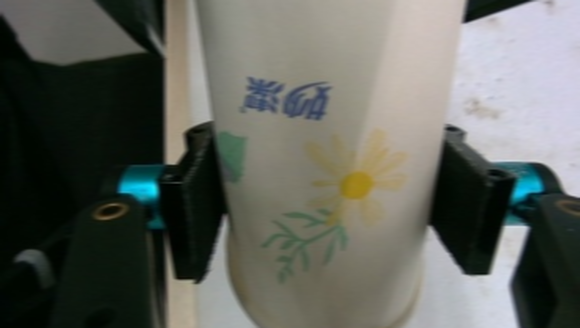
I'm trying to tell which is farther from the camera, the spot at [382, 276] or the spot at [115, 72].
The spot at [115, 72].
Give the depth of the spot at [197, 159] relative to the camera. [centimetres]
8.4 centimetres.
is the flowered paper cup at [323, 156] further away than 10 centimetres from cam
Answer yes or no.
No.
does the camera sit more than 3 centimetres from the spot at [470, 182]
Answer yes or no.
Yes.
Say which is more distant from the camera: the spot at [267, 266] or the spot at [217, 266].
The spot at [217, 266].
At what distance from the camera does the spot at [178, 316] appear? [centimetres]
16.1 centimetres.
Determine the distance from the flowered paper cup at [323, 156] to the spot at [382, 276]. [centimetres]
3.8 centimetres.
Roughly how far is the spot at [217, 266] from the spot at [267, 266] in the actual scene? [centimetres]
9.2 centimetres.
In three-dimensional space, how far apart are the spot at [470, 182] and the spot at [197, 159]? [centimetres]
6.4 centimetres.
